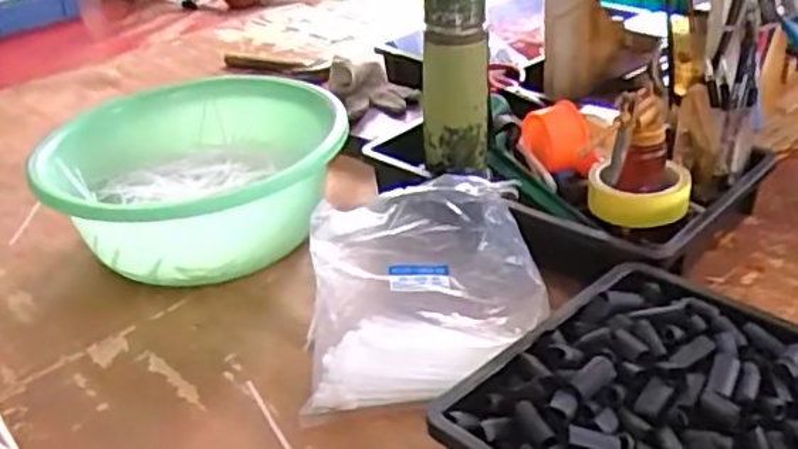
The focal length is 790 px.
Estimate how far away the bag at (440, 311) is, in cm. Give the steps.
Edges: (313, 305), (550, 306)
Real span: about 20.6 cm
Span in pixels = sqrt((550 - 313)^2 + (306 - 305)^2) = 237 px
Depth = focal length * real span / span in pixels = 790 * 20.6 / 237 = 68.7 cm
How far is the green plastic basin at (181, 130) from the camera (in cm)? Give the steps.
Edges: (28, 186), (349, 121)
Real span: about 35.3 cm
Span in pixels = sqrt((349 - 28)^2 + (186 - 121)^2) = 328 px
Depth = focal length * real span / span in pixels = 790 * 35.3 / 328 = 85.0 cm
